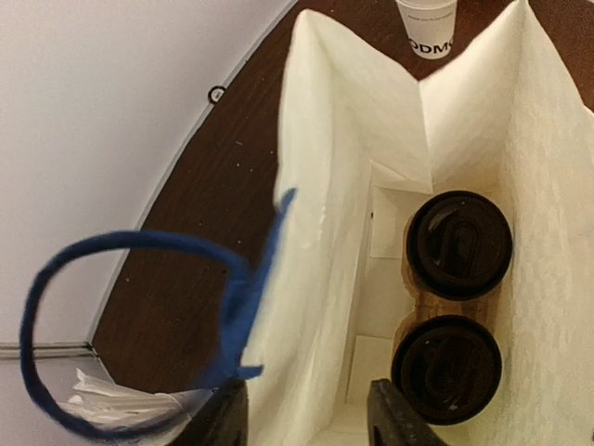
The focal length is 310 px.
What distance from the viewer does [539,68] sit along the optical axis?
10.2cm

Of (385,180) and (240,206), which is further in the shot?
(240,206)

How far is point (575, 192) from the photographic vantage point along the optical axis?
3.79 inches

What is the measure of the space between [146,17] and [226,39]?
0.173 metres

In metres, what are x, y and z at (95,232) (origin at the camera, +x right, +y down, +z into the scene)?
(-0.394, 0.001, 0.495)

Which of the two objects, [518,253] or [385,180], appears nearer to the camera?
[518,253]

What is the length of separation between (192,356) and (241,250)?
0.611ft

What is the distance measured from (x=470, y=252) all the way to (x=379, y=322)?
0.548 ft

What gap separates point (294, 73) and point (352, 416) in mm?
353

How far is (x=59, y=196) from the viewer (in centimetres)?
40.5

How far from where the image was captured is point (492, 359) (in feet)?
0.627

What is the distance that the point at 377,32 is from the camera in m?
0.431

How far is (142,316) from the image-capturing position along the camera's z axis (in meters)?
0.494

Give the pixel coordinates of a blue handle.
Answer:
[140, 245]

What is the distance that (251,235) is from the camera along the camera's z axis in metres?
0.439

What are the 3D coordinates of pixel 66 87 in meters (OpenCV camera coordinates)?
(-0.349, -0.211, 0.330)

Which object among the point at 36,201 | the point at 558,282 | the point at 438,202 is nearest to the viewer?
the point at 558,282

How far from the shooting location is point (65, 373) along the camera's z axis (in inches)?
18.98
